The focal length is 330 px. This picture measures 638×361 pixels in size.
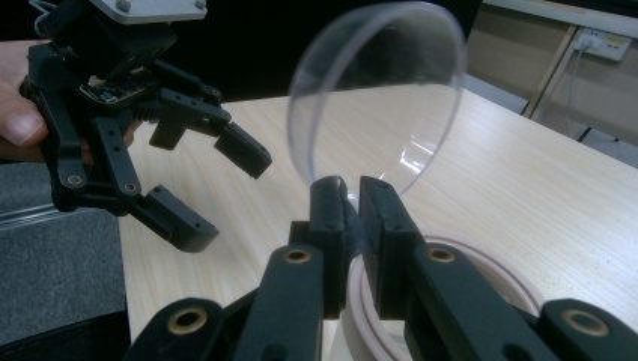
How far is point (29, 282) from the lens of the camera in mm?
808

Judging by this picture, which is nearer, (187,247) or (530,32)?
(187,247)

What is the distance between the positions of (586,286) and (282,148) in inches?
12.09

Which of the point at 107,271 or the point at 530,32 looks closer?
the point at 107,271

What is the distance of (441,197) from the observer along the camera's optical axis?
0.335m

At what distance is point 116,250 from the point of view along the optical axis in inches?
35.77

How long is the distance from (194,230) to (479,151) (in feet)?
1.255

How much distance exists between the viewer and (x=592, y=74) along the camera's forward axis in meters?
1.457

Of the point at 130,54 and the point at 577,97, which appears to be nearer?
the point at 130,54

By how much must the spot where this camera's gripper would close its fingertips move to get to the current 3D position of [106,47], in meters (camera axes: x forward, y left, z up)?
(0.046, 0.112, 0.071)

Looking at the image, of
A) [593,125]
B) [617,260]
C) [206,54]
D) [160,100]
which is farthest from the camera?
[593,125]

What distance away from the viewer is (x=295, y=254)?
0.223ft

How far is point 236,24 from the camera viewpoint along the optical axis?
84.7 centimetres

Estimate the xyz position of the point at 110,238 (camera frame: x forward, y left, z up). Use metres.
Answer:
(0.938, 0.600, -0.168)

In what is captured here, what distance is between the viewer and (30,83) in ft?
0.513

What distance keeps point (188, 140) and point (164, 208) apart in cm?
22.9

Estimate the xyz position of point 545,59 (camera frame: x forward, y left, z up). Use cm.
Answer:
(159.1, -111.3, 59.3)

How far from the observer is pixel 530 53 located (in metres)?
1.637

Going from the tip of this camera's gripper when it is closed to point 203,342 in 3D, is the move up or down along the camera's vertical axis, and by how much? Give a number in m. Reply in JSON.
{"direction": "down", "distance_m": 0.018}

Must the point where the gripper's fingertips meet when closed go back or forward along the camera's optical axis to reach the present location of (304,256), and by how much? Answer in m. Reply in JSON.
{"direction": "back", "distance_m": 0.045}

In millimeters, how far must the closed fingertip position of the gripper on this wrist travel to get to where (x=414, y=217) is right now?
211

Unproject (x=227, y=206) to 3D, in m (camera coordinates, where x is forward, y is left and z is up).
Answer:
(0.291, 0.080, -0.024)

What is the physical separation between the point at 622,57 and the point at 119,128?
6.155 feet

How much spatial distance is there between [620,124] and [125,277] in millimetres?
1914

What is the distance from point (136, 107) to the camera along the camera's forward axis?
0.197m

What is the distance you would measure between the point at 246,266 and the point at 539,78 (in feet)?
6.257

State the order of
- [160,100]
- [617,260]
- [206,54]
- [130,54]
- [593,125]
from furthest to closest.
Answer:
[593,125], [206,54], [617,260], [160,100], [130,54]
